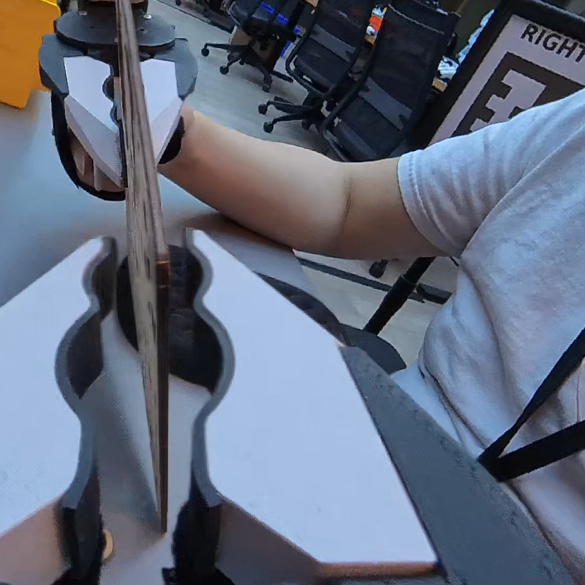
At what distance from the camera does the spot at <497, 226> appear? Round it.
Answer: 50 cm
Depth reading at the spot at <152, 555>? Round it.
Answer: 24 cm
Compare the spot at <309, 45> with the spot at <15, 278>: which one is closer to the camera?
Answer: The spot at <15, 278>
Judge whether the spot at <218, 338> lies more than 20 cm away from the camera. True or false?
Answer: False
